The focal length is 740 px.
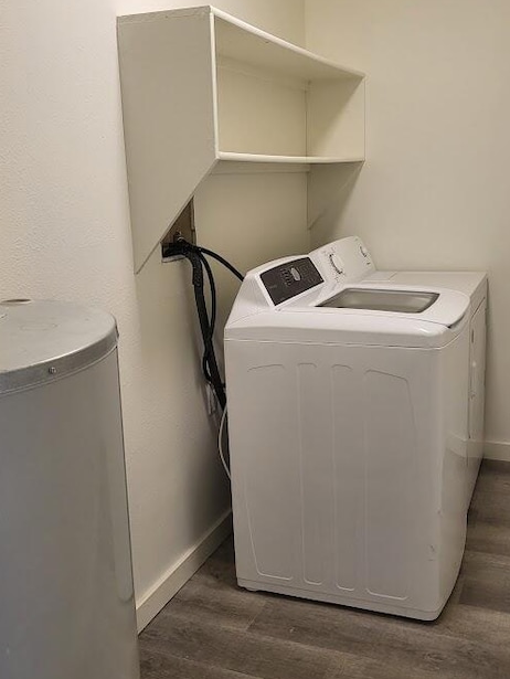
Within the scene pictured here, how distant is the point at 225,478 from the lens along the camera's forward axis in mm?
2729

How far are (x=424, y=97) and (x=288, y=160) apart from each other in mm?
1070

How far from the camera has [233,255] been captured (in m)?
2.67

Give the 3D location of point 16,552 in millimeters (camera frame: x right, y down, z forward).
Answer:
(-284, 253, 881)

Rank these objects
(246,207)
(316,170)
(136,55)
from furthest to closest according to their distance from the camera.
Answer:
(316,170) > (246,207) > (136,55)

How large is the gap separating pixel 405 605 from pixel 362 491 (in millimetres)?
362

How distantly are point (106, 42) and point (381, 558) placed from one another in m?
1.61

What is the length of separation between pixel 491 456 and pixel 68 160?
2351 millimetres

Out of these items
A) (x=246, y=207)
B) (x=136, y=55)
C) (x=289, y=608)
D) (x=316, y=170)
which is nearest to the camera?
(x=136, y=55)

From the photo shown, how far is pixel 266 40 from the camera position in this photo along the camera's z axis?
218 centimetres

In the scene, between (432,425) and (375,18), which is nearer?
(432,425)

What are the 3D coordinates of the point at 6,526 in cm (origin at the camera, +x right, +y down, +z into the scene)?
(-29, 22, 87)

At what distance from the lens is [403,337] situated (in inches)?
78.6

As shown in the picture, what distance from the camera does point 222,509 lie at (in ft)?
8.90

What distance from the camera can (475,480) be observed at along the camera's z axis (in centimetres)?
300

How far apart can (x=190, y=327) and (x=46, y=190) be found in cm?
82

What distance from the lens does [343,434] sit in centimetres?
214

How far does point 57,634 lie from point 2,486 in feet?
0.75

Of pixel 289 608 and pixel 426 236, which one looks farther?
pixel 426 236

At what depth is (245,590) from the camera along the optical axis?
2.37 m

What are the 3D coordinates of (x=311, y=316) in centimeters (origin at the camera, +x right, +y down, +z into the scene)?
(17, -7, 217)

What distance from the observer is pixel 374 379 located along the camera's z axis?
2.06 metres

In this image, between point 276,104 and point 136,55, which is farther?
point 276,104
